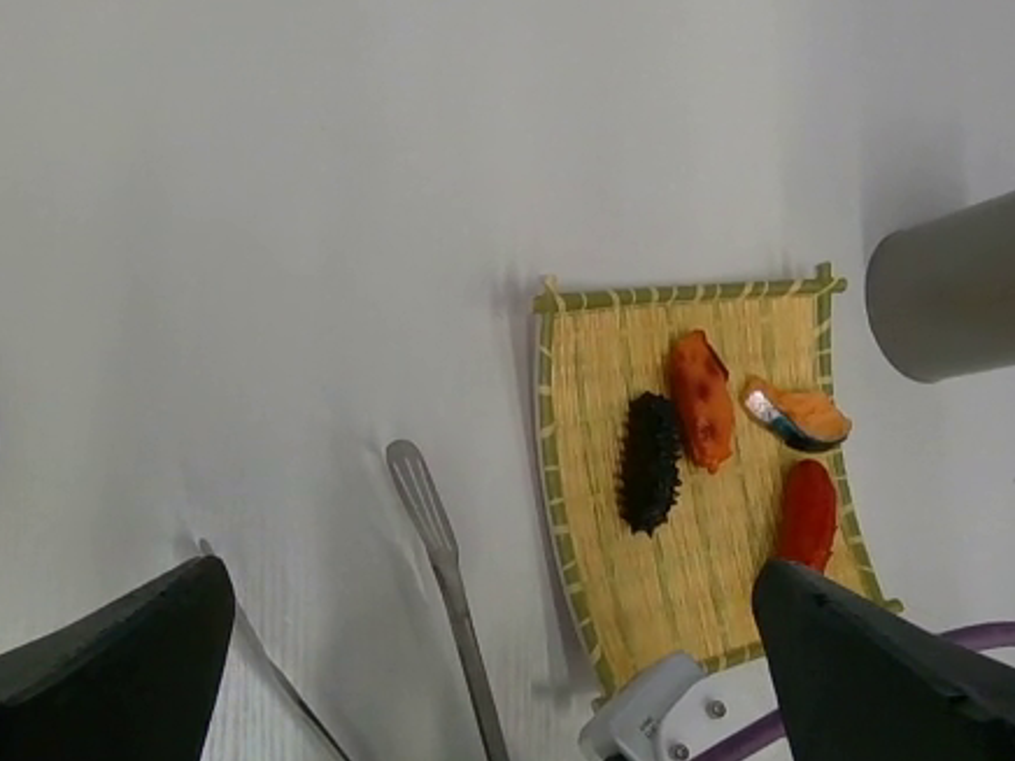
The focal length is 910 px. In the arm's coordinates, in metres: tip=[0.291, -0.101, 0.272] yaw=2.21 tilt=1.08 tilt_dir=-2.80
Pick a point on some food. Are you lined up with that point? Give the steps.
Food: at (697, 371)
Going straight down, the gripper lands at: (201, 583)
Offset right in the image ≈ 0.244 m
Offset up in the image ≈ 0.115 m
Image right, in the arm's axes = (cos(yaw), sin(yaw)) = (cos(2.21), sin(2.21)) = (-0.597, 0.803)
Image up, in the arm's axes = (-sin(yaw), cos(yaw)) = (-0.803, -0.597)
Move = offset right × image right + offset up × image up = 0.244 × (-0.597, 0.803) + 0.115 × (-0.803, -0.597) = (-0.238, 0.127) m
New position = tip + move = (0.291, -0.101) + (-0.238, 0.127) = (0.053, 0.026) m
Distance to move = √((-0.238)² + 0.127²) = 0.270 m
Lined up (within 0.02 m)? 0.270 ≥ 0.02, so no
